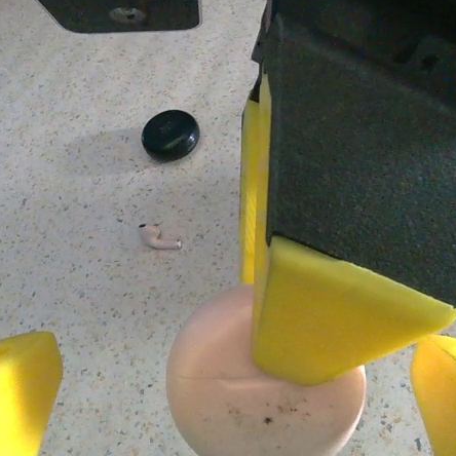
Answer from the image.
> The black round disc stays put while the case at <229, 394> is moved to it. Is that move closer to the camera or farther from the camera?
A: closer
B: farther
B
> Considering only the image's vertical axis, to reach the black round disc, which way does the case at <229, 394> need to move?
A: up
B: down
A
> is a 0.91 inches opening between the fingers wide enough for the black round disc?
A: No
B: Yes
A
